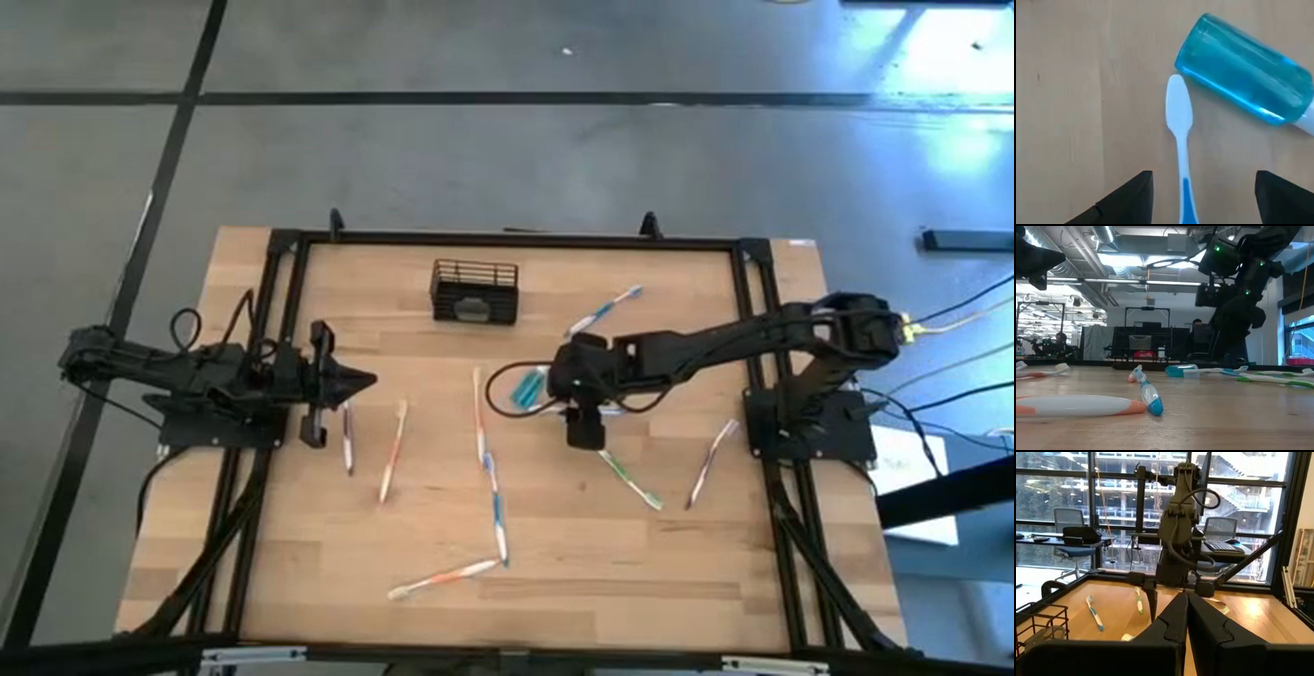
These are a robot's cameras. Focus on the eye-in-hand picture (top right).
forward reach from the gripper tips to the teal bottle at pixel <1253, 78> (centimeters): 3.9
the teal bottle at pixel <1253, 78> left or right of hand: right
